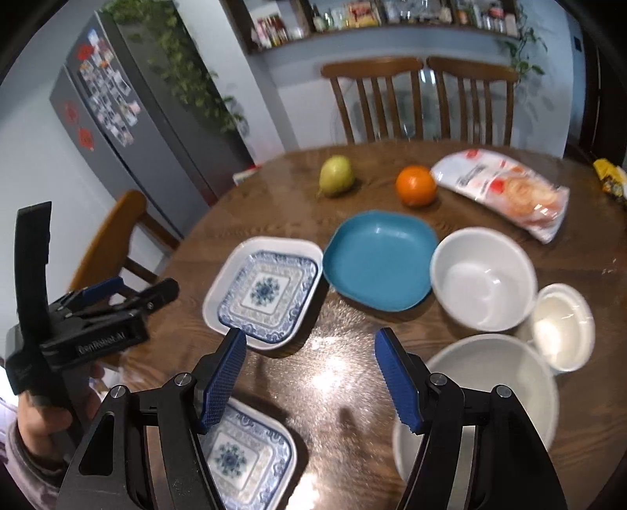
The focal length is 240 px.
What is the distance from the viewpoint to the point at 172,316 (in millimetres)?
340

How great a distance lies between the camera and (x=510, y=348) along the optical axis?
13.8 cm

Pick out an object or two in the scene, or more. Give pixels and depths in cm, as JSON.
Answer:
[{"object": "white round bowl", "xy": [484, 278], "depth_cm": 22.4}, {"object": "teal square plate", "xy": [380, 260], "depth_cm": 28.5}]

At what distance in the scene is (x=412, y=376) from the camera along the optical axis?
0.258 feet

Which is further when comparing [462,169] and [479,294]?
[462,169]

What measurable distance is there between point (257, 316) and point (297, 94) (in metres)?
1.279

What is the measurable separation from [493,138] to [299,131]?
111.1 centimetres

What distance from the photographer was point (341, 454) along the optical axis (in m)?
0.175

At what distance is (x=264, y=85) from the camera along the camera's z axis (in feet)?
3.165

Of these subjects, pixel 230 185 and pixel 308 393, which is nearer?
pixel 308 393

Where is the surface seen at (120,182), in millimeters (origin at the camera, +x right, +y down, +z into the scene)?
(-1147, -521, 1056)

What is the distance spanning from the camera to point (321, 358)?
23.8 centimetres

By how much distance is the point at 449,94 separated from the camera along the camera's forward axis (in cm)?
75.1

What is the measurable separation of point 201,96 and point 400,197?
3.638 feet

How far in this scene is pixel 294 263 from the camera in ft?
1.044

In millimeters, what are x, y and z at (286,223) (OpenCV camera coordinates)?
(-40, -74, 385)

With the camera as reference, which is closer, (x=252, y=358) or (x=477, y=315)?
(x=477, y=315)

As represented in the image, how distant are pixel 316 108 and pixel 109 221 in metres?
1.168
